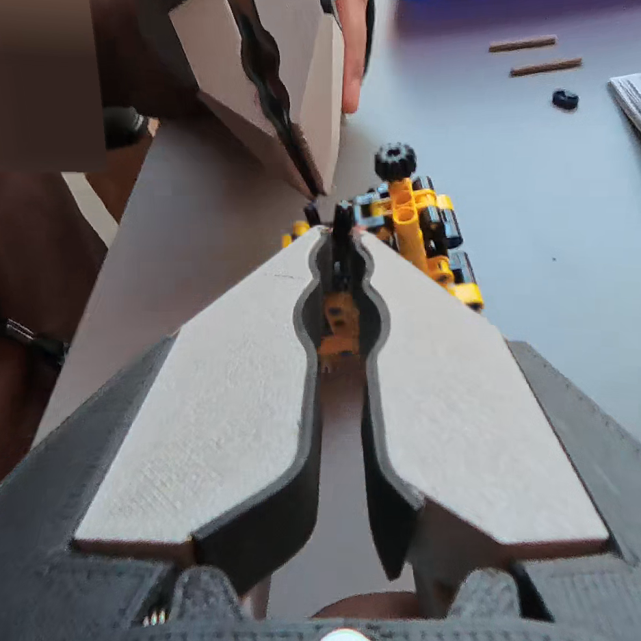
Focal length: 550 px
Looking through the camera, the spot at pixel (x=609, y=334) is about 0.194 m away.
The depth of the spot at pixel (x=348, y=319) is 0.191 m.
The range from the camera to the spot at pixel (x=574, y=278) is 0.212 m.
